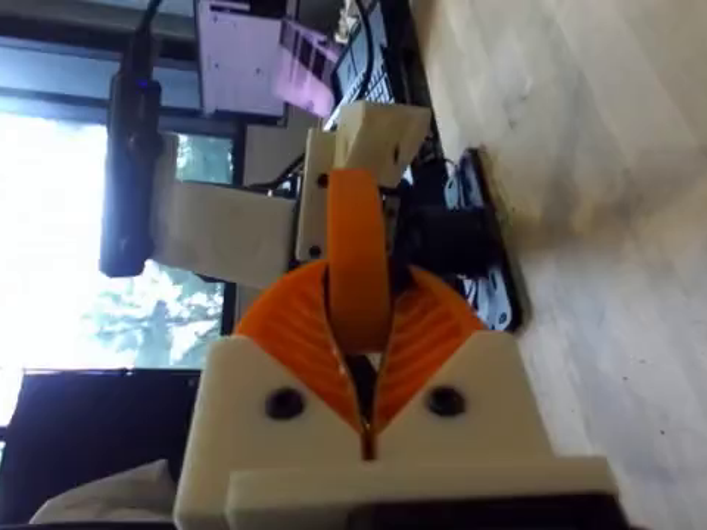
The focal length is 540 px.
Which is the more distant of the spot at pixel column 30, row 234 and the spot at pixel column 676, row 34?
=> The spot at pixel column 30, row 234 is deeper.
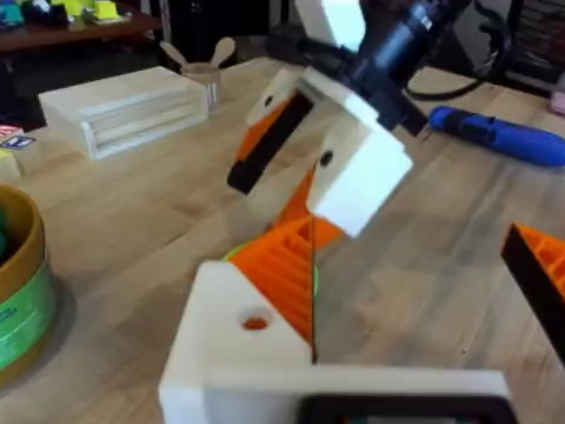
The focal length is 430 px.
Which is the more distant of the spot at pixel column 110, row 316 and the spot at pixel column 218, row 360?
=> The spot at pixel column 110, row 316 is deeper.
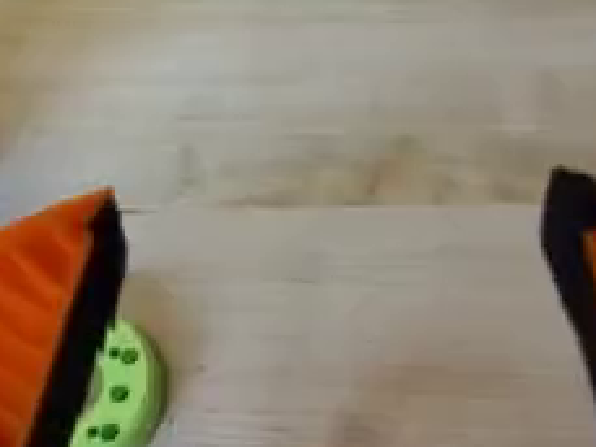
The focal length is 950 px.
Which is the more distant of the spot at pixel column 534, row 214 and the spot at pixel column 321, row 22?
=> The spot at pixel column 321, row 22 is deeper.
